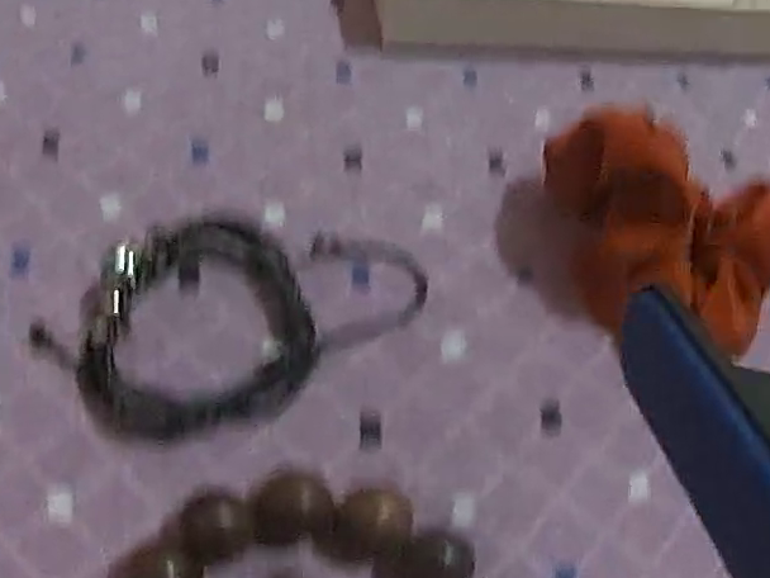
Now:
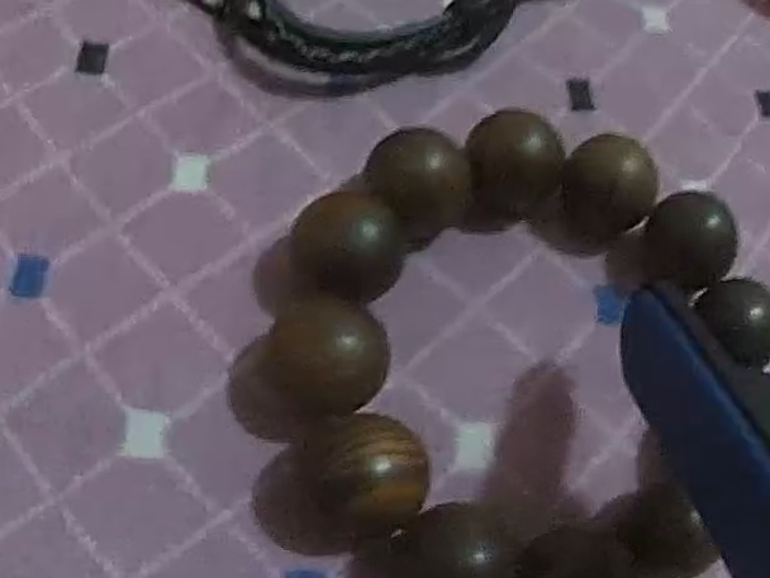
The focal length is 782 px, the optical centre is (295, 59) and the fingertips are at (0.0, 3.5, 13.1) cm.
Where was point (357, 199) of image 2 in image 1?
[167, 549]
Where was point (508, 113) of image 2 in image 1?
[287, 477]
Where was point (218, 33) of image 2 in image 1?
[80, 389]
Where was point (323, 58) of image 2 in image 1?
[157, 415]
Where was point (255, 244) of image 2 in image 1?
[104, 560]
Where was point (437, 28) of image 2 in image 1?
[248, 387]
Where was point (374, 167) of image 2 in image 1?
[181, 519]
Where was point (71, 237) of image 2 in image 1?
out of view
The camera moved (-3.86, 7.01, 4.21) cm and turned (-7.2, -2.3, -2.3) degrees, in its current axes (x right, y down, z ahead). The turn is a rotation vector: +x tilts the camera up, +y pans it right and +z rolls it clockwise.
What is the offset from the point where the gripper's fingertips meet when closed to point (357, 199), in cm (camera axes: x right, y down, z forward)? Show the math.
Same point in image 1: (167, 549)
Lens distortion: too large to triangulate
Depth ~ 12.6 cm
Right of the camera = (x - centre x) * depth / focal length = (357 - 295) * 12.6 / 782 = 1.0 cm
Down from the camera = (y - centre y) * depth / focal length = (199 - 59) * 12.6 / 782 = 2.3 cm
From the fingertips = (right, down, depth) - fingertips = (1.0, 2.3, 12.6) - (0.0, 3.5, 13.1) = (1.0, -1.2, -0.5) cm
Would closing now pinch that exact spot? maybe
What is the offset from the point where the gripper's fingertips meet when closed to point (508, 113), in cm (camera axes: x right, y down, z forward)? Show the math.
Same point in image 1: (287, 477)
Lens distortion: too large to triangulate
Depth ~ 14.4 cm
Right of the camera = (x - centre x) * depth / focal length = (508 - 295) * 14.4 / 782 = 3.9 cm
Down from the camera = (y - centre y) * depth / focal length = (113 - 59) * 14.4 / 782 = 1.0 cm
From the fingertips = (right, down, depth) - fingertips = (3.9, 1.0, 14.4) - (0.0, 3.5, 13.1) = (3.9, -2.5, 1.3) cm
Would closing now pinch that exact spot? no
